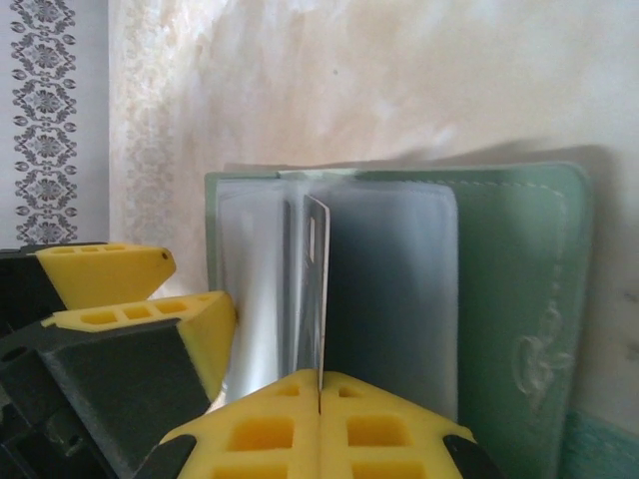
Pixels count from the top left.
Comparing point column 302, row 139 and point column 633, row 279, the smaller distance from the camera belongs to point column 633, row 279.
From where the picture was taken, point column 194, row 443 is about 6.2 cm away.
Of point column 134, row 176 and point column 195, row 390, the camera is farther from point column 134, row 176.
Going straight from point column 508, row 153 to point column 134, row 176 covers 37.9 cm.
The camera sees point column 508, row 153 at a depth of 7.7 cm.
